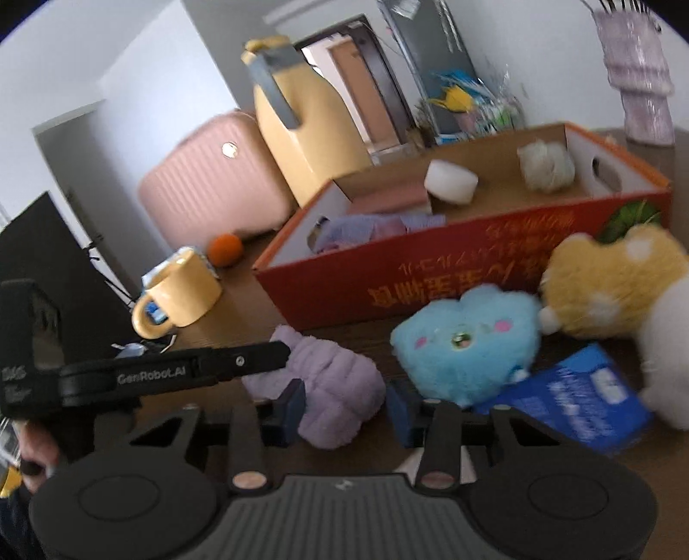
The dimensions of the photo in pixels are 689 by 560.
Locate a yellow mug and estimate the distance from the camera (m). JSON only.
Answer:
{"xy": [181, 293], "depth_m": 0.403}

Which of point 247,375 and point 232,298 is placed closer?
point 247,375

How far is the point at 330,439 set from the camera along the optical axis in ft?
0.54

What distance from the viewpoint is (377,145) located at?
4.54 metres

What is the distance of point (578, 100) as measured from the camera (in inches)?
30.15

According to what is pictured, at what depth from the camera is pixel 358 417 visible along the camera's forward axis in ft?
0.56

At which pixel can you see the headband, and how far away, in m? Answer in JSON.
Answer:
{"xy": [332, 371], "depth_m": 0.171}

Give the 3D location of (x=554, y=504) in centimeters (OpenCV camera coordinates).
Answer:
(4.2, 3.9, 4.5)

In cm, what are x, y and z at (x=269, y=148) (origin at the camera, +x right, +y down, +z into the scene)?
(-12.0, -25.6, 45.7)

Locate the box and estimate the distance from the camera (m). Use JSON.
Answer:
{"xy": [431, 280], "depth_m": 0.219}

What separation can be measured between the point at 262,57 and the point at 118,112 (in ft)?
11.45

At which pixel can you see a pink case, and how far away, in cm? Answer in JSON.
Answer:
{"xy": [207, 190], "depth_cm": 52.3}

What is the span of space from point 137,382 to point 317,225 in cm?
27.4

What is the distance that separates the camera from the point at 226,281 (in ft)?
1.63

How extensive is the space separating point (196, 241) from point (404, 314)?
0.52 meters

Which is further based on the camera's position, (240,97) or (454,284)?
(240,97)

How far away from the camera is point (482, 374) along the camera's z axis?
14.3 cm

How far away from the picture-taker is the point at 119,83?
2.05 m

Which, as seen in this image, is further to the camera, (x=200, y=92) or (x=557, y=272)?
(x=200, y=92)

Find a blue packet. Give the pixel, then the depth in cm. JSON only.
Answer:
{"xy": [581, 396], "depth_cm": 11.1}

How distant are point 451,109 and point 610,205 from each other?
2.70 m

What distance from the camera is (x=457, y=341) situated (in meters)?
0.16

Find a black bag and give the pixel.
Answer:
(43,246)
